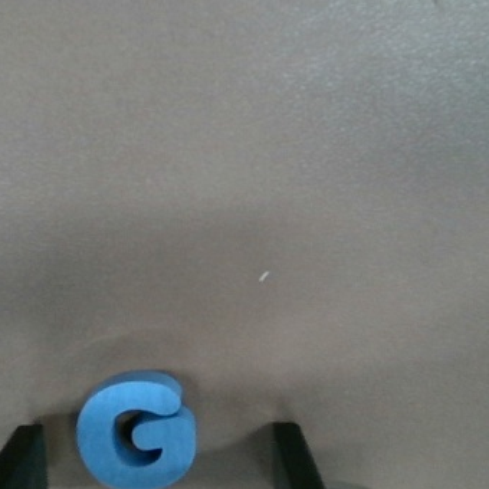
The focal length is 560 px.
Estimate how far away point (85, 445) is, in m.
0.147
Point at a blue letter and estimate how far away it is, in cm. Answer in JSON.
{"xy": [143, 463], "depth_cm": 14.8}
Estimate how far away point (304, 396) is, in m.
0.150
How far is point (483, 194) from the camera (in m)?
0.139
